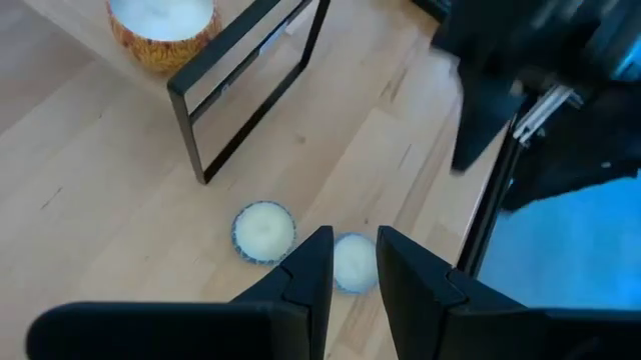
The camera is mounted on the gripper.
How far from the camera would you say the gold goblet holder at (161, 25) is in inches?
7.3 inches.

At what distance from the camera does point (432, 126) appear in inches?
17.5 inches.

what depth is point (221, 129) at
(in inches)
14.2 inches.

